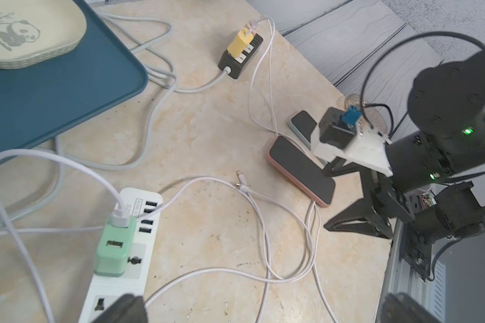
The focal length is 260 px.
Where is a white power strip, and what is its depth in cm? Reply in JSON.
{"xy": [107, 288], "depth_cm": 24.2}
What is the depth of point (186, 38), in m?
0.528
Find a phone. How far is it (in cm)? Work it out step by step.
Location: (295, 165)
Edge pixels: (272, 145), (332, 196)
Span in pixels = sqrt((332 - 272)**2 + (196 - 145)**2) = 79 px
Real span ~ 14.3 cm
Depth = focal length * real span / span in pixels = 260 * 14.3 / 79 = 47.1 cm
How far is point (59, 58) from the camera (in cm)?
34.7
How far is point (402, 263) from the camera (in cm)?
49.1
